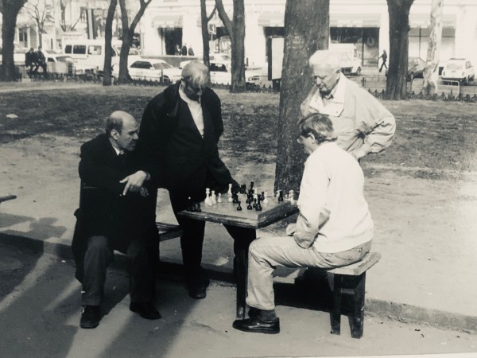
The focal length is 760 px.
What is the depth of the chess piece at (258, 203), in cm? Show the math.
Edge pixels: (257, 194), (260, 211)
Real size ≈ 9.7 cm
Size in pixels = √((260 − 257)² + (211 − 194)²) = 17 px
Depth = focal length × real size ÷ size in pixels = 760 × 9.7 ÷ 17 = 433.6 cm
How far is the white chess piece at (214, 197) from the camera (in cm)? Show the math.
Edge pixels: (213, 190), (213, 204)
Real size ≈ 8.5 cm
Size in pixels = 204 − 190 = 14 px
Depth = focal length × real size ÷ size in pixels = 760 × 8.5 ÷ 14 = 461.4 cm
